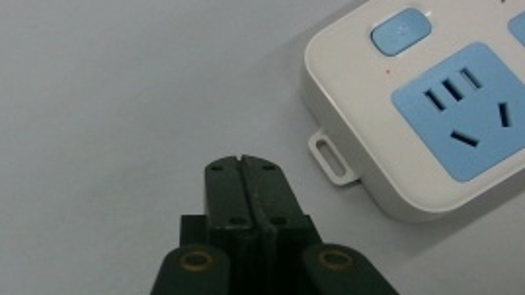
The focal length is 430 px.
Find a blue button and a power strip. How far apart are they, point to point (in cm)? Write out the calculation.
Blue button: at (406, 28), depth: about 13.8 cm
Power strip: at (465, 69), depth: about 13.1 cm
Difference across the image: about 2.1 cm
Depth difference = 13.8 - 13.1 = 0.7 cm
Straight-line distance = sqrt(difference across the image^2 + depth difference^2) = sqrt(2.1^2 + 0.7^2) = 2.2 cm
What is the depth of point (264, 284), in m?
0.079
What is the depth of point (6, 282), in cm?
17.2
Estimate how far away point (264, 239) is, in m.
0.080
